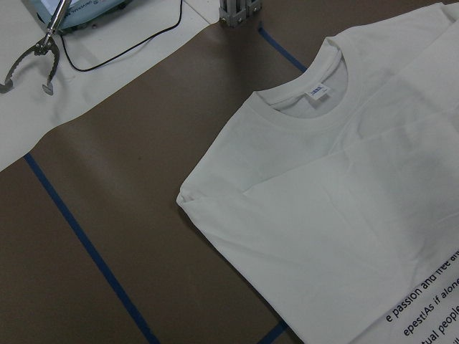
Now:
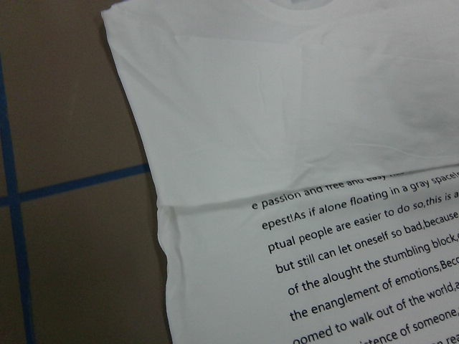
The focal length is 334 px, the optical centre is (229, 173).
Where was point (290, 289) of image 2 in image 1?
out of view
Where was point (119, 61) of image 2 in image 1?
[213, 240]
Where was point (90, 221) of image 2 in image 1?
out of view
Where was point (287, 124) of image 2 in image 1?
[376, 230]
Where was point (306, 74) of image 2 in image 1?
[366, 175]
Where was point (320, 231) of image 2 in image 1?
[452, 314]
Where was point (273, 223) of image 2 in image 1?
[412, 326]
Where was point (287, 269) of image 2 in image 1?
out of view
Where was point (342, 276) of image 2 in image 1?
out of view
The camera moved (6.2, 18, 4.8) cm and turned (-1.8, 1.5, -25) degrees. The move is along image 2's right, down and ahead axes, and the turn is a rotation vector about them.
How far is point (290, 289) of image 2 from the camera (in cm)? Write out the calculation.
In image 1: out of view, so can't triangulate
Estimated depth ≈ 31.9 cm
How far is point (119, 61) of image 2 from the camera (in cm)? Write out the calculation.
In image 1: (213, 240)
Lens distortion: small
Corrected for the turn = (213, 240) rotated by (1.8, -1.5, 25) degrees = (180, 215)
Shift in y = 215 - 61 = 154 px
Pixels from centre = 215 - 173 = 42 px
Depth = (focal length × move down - pixels from centre × move ahead) / shift = (334 × 18 - 42 × 4.8) / 154 = (6012 - 201.6) / 154 = 5810.4 / 154 = 37.7 cm
